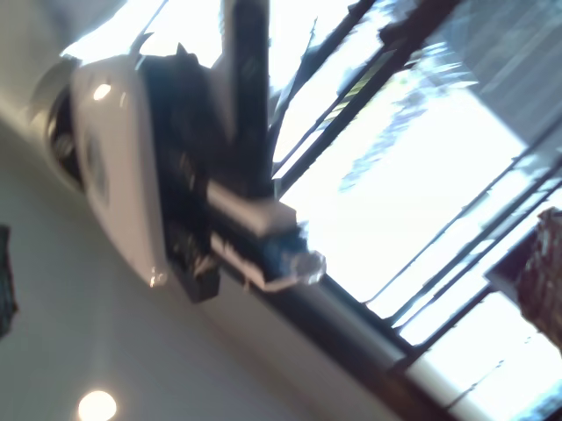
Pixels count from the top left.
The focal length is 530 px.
Find out if the spot at pixel (408, 217) is farther than 1 m from the camera
(yes/no)
Answer: Yes.
Which lies at the greater depth: the spot at pixel (198, 400) or the spot at pixel (496, 212)? Reply in plain English.
Answer: As for the spot at pixel (198, 400) and the spot at pixel (496, 212), the farther away is the spot at pixel (496, 212).
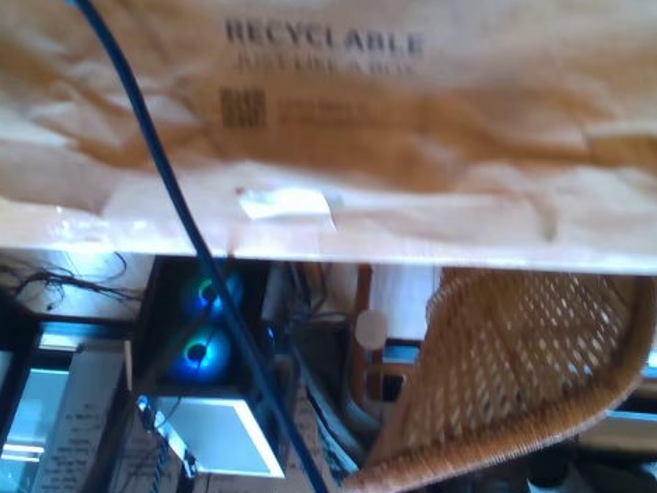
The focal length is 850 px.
Find out if the wicker chair near (509, 371) is farther than 2 m from the camera
(yes/no)
Answer: No.
Which lies at the greater depth: the spot at pixel (349, 362) or the mailer near (451, 104)? Reply in plain English.
Answer: As for the spot at pixel (349, 362) and the mailer near (451, 104), the farther away is the spot at pixel (349, 362).
